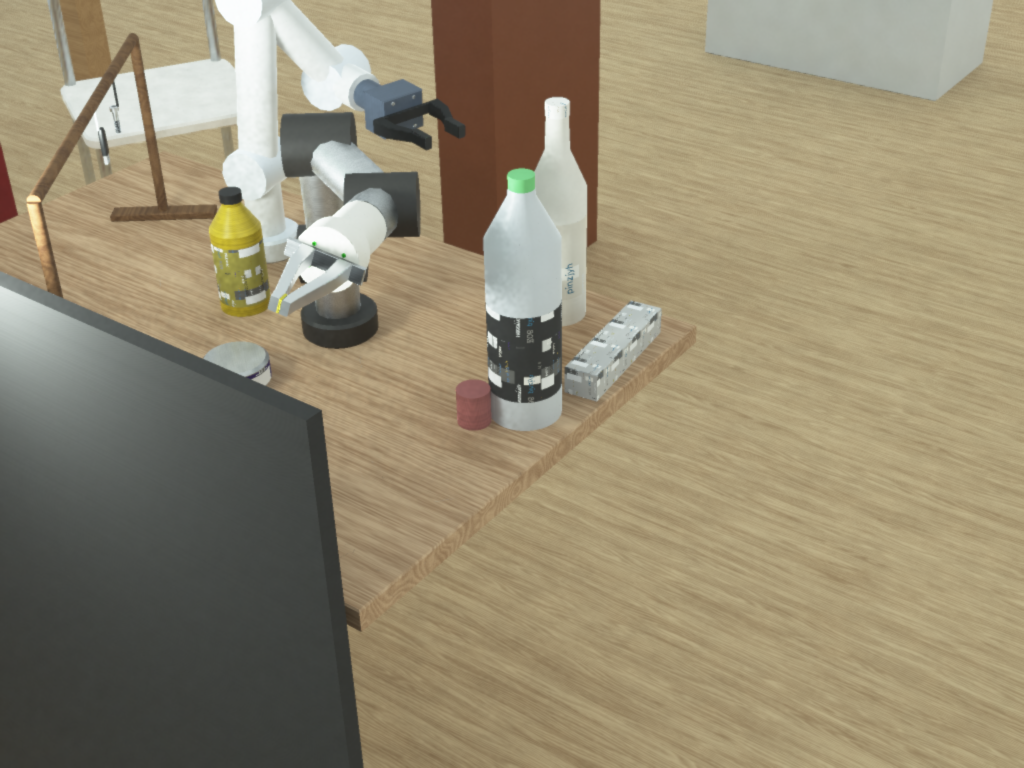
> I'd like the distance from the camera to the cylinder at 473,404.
about 1.60 m
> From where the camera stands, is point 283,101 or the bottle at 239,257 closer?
the bottle at 239,257
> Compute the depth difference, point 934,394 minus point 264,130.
about 1.15 m
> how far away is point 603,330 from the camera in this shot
about 1.73 m
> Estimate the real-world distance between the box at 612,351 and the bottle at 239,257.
about 0.52 m
